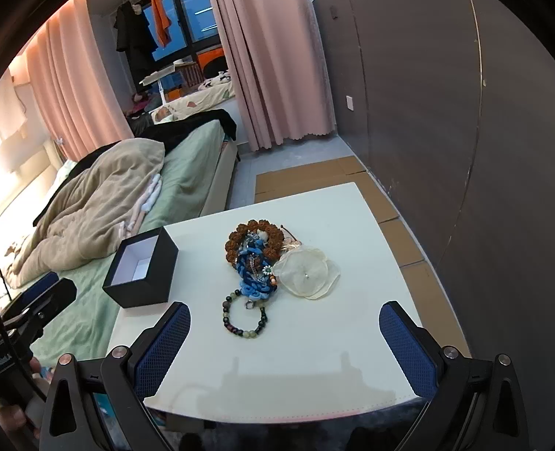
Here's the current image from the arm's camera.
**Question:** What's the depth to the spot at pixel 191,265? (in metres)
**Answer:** 0.353 metres

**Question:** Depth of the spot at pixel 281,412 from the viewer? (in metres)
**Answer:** 0.163 metres

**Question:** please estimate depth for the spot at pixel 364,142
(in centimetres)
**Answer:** 118.7 centimetres

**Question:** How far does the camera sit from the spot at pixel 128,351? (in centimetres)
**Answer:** 6.0 centimetres

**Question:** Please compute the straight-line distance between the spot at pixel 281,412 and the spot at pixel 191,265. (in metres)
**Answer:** 0.265 metres

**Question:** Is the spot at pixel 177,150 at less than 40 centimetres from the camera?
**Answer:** no

